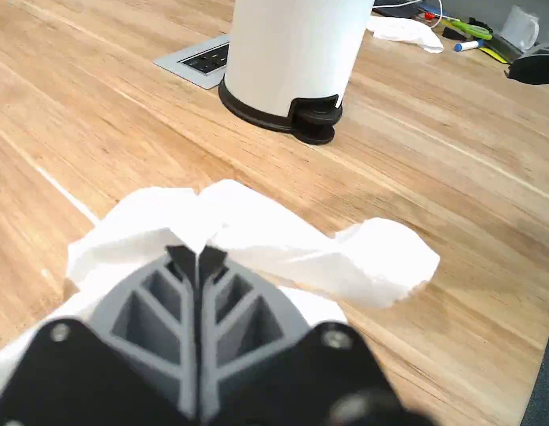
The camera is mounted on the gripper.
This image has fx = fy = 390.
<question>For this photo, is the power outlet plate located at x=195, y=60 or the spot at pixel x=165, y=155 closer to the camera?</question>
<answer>the spot at pixel x=165, y=155</answer>
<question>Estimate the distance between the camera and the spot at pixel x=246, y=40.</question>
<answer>45.1 cm</answer>
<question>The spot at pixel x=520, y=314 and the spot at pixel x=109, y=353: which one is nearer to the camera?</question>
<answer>the spot at pixel x=109, y=353</answer>
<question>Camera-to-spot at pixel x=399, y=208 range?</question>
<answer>44.8 cm</answer>
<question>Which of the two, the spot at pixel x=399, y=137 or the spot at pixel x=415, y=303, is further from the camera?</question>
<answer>the spot at pixel x=399, y=137</answer>
